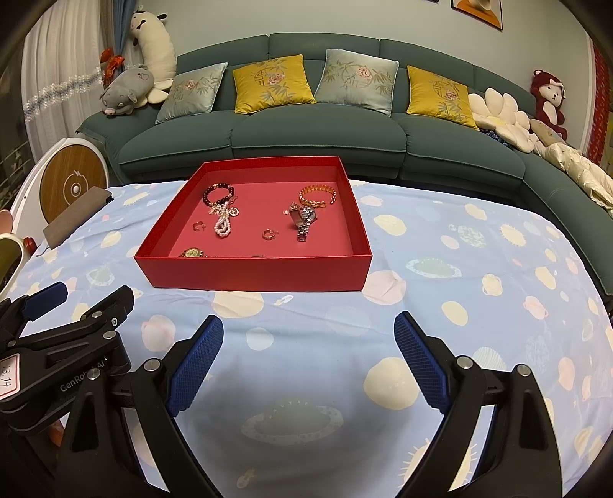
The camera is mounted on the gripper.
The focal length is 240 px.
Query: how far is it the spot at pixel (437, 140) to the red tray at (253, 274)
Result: 93.5 centimeters
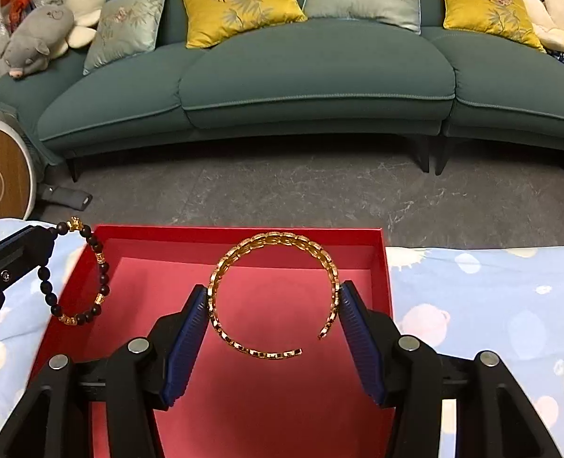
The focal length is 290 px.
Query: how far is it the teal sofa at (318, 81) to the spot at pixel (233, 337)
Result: 58.0 centimeters
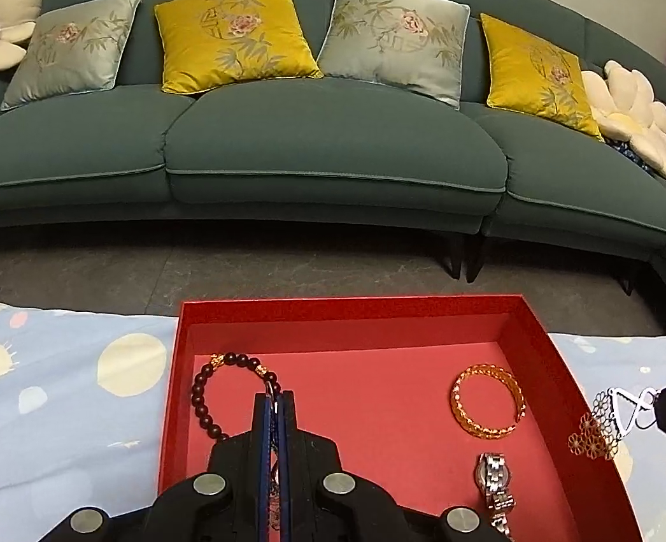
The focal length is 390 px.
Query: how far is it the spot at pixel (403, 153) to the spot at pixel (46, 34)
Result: 112.0 centimeters
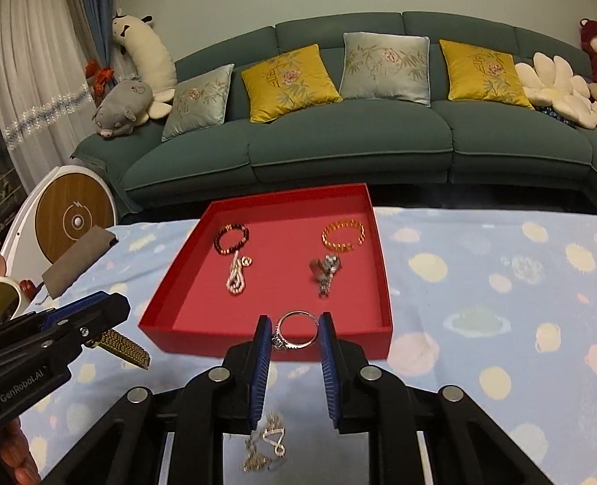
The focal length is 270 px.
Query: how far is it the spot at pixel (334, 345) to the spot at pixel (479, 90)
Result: 128.0 centimeters
